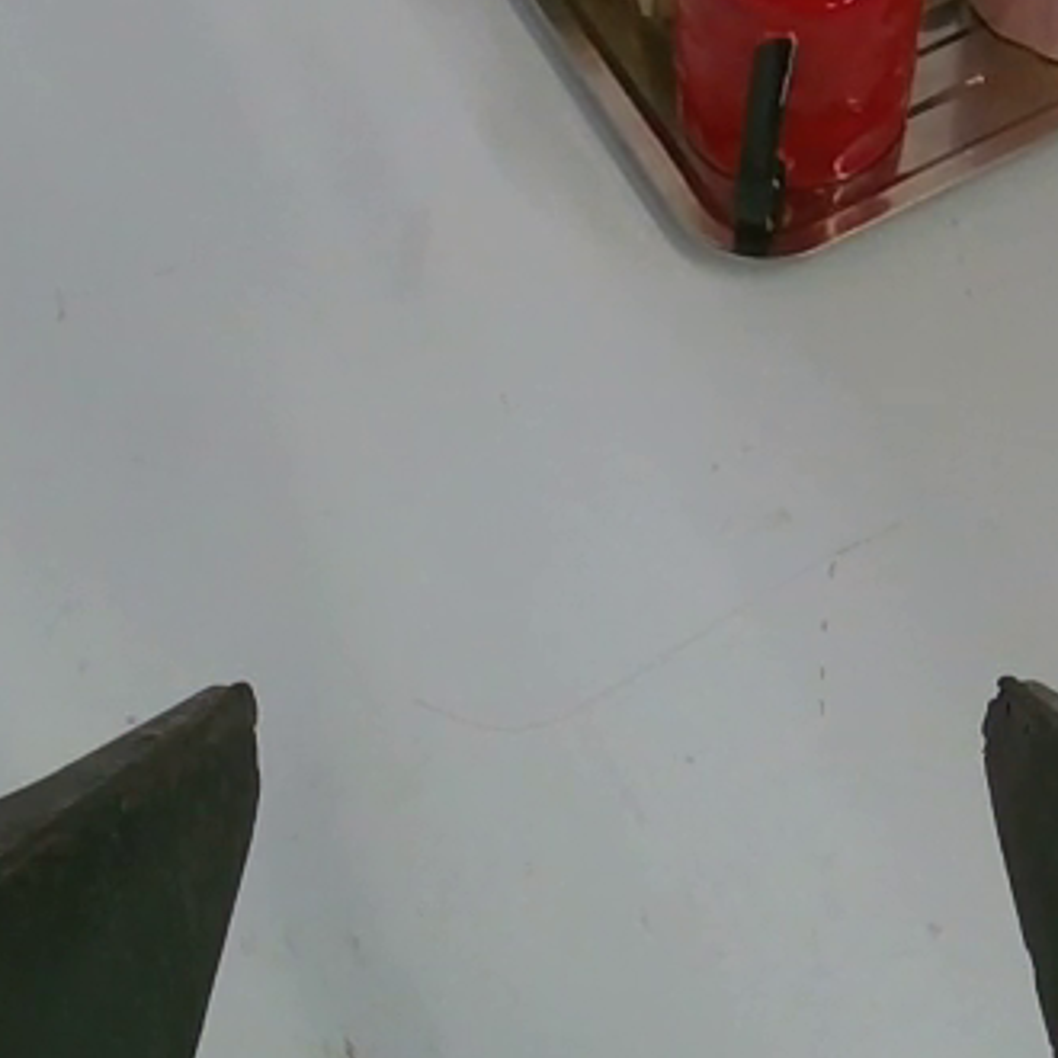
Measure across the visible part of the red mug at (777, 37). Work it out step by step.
Real size: about 8.1 cm
Edges: (674, 34), (914, 42)
Size in pixels = sqrt((914 - 674)^2 + (42 - 34)^2) = 240 px
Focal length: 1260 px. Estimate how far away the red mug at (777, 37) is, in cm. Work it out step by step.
Distance = focal length * real size / size in pixels = 1260 * 8.1 / 240 = 42.5 cm
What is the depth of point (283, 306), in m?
0.46
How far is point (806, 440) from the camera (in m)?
0.42
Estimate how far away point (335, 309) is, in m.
0.46
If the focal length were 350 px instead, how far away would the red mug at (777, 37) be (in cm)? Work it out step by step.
Distance = focal length * real size / size in pixels = 350 * 8.1 / 240 = 11.8 cm
